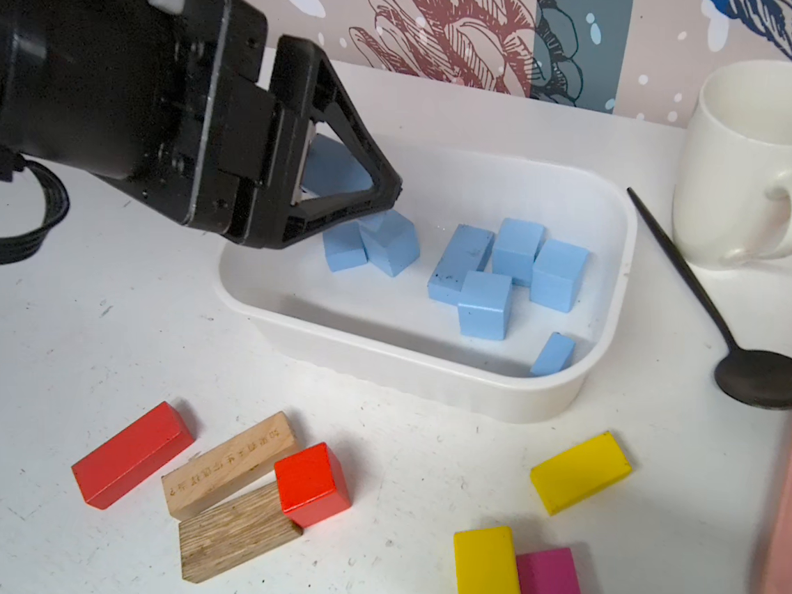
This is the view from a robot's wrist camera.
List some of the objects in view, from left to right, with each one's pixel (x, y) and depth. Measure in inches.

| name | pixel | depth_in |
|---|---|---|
| red block | [141, 449] | 11.1 |
| wooden block | [217, 473] | 10.6 |
| wooden block | [223, 537] | 9.8 |
| red block | [313, 489] | 9.7 |
| white plastic tray | [363, 322] | 13.2 |
| blue block | [468, 251] | 13.5 |
| blue block | [484, 306] | 11.6 |
| blue block | [517, 246] | 12.7 |
| blue block | [556, 355] | 10.8 |
| blue block | [558, 266] | 12.2 |
| yellow block | [575, 475] | 10.1 |

